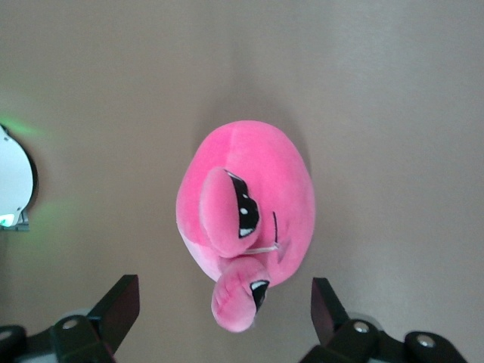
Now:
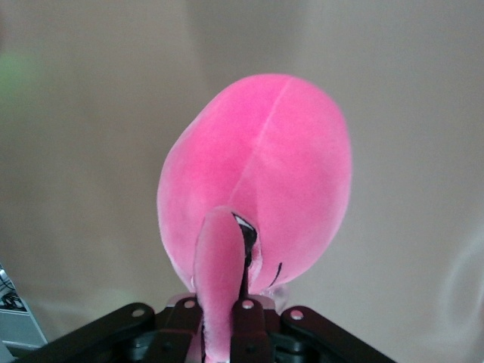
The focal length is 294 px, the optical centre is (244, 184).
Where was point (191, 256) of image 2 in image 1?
moved
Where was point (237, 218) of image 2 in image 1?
moved
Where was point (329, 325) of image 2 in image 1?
on the gripper
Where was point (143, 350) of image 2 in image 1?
on the gripper
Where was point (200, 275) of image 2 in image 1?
moved
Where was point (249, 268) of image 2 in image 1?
moved
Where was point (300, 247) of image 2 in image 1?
moved
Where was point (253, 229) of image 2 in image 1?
moved
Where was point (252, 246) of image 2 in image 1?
moved
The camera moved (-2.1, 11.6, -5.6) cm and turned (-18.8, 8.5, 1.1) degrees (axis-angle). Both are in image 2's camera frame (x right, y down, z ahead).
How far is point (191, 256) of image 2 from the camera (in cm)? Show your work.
In image 1: it moved, so can't triangulate
Estimated depth ≈ 22.8 cm
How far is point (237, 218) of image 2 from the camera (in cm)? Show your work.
In image 1: it moved, so can't triangulate
Estimated depth ≈ 22.4 cm
